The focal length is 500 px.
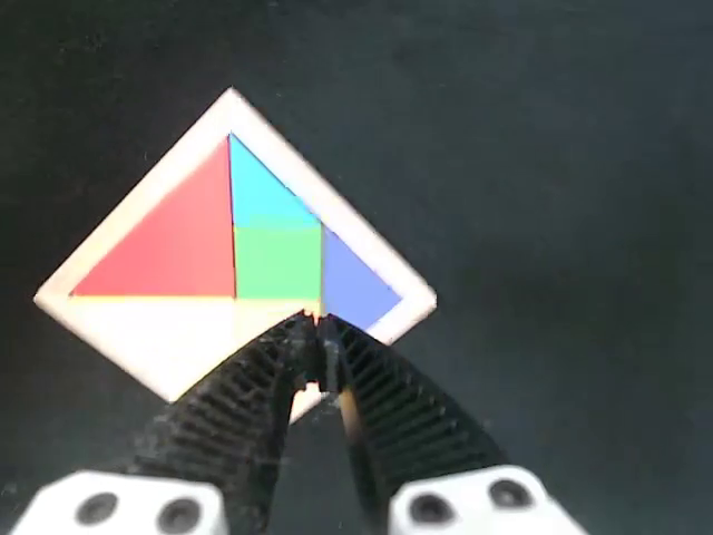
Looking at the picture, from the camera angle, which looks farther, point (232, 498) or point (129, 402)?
point (129, 402)

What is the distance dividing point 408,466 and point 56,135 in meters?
0.186

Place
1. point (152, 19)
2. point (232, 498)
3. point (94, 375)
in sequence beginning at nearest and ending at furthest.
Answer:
1. point (232, 498)
2. point (152, 19)
3. point (94, 375)

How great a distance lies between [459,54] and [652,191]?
0.339ft

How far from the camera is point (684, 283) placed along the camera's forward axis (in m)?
0.235

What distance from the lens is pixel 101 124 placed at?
0.196m

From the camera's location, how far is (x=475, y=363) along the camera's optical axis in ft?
0.802

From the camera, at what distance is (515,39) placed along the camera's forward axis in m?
0.194

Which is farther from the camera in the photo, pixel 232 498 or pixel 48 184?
pixel 48 184

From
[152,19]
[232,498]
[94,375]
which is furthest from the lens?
[94,375]

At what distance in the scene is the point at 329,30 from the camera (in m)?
0.189

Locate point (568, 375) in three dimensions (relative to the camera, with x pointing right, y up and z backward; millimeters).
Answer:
(107, -57, -249)

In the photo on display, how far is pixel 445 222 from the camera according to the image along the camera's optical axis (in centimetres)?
21.8

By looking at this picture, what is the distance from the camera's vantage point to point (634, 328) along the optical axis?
242 mm

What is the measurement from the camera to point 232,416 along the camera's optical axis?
0.095 m

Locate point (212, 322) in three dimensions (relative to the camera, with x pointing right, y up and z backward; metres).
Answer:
(-0.062, -0.028, -0.227)

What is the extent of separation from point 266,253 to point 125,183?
6.3 cm

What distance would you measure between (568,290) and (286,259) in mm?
129

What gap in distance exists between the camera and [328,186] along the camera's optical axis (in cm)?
20.8

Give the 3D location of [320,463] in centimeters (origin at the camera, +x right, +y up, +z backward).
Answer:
(-1.5, -10.5, -26.1)

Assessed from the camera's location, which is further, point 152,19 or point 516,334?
point 516,334

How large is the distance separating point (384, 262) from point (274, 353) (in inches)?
4.33

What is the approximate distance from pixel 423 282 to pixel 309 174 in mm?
71
